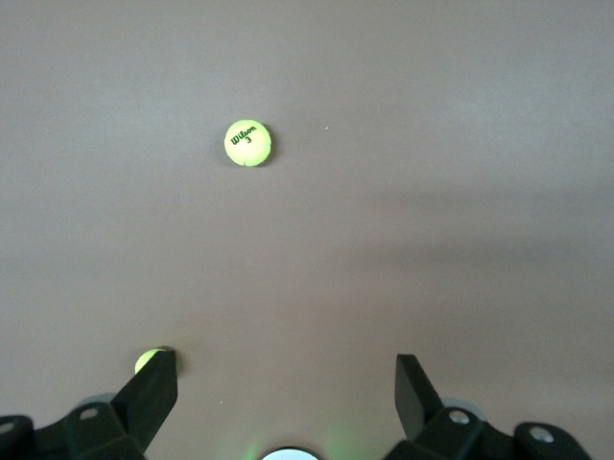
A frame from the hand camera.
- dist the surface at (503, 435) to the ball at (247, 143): 48.9 centimeters
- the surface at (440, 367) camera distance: 67.0 centimeters
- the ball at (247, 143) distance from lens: 53.3 centimeters
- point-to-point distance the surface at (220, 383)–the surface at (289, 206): 35.4 centimeters
